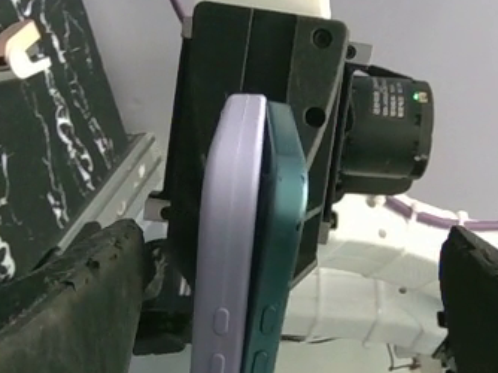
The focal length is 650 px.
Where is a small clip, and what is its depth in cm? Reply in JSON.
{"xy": [15, 58], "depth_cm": 50.9}
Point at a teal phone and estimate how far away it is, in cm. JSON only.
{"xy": [282, 193], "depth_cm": 13.7}
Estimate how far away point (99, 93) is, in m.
0.694
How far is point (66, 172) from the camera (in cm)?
61.0
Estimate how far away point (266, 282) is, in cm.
14.2
